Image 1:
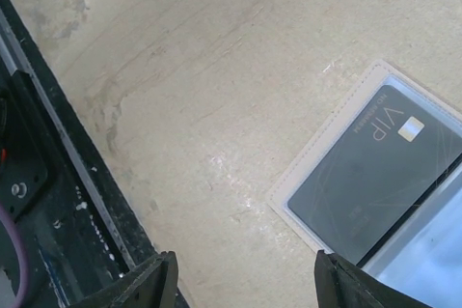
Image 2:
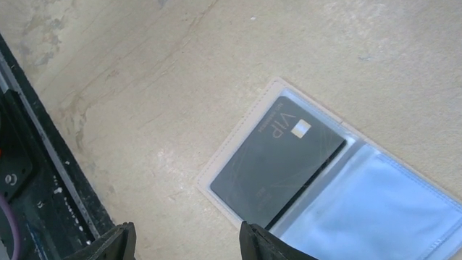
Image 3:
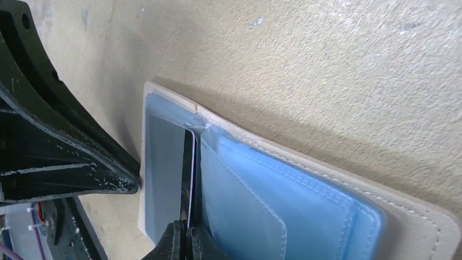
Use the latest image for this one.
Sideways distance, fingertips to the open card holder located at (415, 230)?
The side-to-side move that centers the gripper on the open card holder located at (415, 230) is 6.4 centimeters to the right.
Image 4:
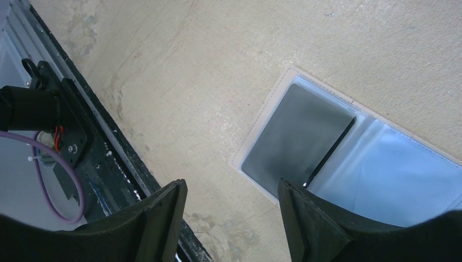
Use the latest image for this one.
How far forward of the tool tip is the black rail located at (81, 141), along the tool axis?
Along the gripper's pointing direction, the black rail located at (81, 141) lies ahead of the fingertips by 14.2 centimeters.
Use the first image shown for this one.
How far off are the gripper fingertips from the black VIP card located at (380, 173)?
Distance from the fingertips to the black VIP card located at (380, 173): 9.7 centimeters.
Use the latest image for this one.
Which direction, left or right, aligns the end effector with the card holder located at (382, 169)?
The card holder located at (382, 169) is positioned to the gripper's right.
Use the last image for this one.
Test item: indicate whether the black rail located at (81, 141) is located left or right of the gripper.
To grasp the black rail located at (81, 141), the jaws have to slide left.
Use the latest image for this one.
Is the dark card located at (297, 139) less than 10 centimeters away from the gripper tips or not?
Yes
